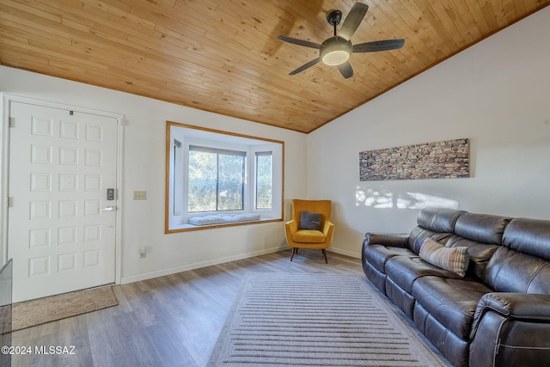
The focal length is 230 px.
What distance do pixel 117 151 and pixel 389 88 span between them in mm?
4195

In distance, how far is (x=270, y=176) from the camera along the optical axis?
504 cm

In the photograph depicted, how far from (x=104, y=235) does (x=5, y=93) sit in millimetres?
1785

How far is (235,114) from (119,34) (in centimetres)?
195

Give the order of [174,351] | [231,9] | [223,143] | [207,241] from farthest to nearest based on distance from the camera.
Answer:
[223,143]
[207,241]
[231,9]
[174,351]

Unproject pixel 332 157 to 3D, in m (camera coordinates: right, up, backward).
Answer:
(1.17, 0.53, -4.64)

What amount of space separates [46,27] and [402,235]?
177 inches

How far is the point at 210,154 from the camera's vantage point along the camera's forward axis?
4.69m

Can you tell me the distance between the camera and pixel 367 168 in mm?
4039

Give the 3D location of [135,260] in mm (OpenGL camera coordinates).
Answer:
(-1865, -1033, -3035)

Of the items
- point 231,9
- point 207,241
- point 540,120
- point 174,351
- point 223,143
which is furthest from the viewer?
point 223,143

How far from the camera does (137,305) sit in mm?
2412

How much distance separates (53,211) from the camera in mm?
2570

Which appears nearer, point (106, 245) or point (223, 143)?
point (106, 245)

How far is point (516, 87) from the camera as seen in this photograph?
267cm

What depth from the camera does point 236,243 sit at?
13.2 feet

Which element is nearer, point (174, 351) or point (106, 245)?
point (174, 351)

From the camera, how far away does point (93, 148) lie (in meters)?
2.79

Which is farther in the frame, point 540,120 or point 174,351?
point 540,120

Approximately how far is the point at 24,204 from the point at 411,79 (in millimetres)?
5268

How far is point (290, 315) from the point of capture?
2.23 meters

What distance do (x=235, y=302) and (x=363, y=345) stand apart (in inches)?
51.6

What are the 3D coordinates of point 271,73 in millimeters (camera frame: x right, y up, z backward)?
(-52, 1476, -3051)
